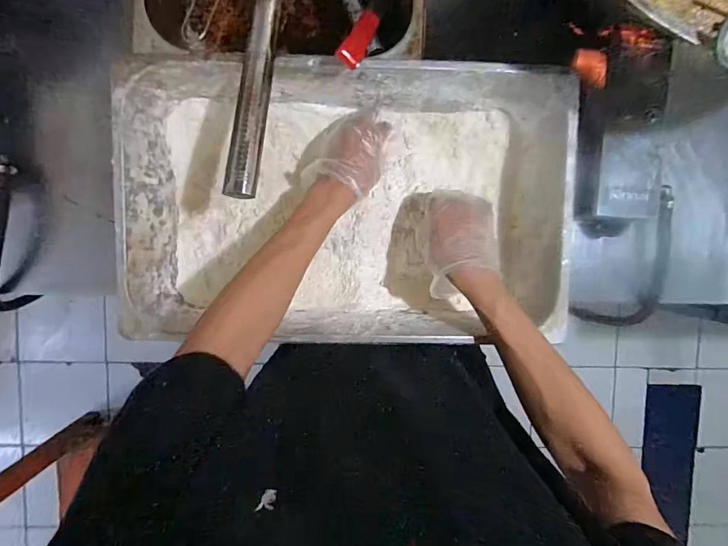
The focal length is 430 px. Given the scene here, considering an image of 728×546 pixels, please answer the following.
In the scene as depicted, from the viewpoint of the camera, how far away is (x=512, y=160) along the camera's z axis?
602 millimetres

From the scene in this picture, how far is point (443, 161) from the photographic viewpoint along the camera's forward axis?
0.618m

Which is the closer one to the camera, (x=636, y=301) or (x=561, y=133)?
(x=561, y=133)

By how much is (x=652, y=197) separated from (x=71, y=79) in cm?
85.7

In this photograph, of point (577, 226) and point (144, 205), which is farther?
point (577, 226)

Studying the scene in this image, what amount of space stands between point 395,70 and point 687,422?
1.830m

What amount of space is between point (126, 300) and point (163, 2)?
0.439m

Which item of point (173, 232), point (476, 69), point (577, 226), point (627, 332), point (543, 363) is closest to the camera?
point (543, 363)

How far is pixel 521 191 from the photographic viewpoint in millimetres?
591

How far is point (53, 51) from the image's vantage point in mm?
647

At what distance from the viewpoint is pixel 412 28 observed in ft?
1.577

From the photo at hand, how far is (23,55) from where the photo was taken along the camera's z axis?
0.618 m

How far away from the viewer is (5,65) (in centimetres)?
61.2

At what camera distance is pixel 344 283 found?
62.1 cm

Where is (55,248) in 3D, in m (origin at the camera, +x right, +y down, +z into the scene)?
(-0.483, -0.039, 0.676)

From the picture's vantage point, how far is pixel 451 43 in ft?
2.293

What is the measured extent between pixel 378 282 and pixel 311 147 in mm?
216

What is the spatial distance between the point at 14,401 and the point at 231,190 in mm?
1591

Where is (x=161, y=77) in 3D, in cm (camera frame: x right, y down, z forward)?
(-22.9, -22.2, 48.5)

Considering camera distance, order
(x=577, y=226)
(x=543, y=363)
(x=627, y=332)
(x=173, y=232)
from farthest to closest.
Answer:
(x=627, y=332) > (x=577, y=226) > (x=173, y=232) > (x=543, y=363)

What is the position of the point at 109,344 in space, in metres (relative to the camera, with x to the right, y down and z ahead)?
(-0.868, 0.242, 1.469)

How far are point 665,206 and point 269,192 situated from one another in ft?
1.841
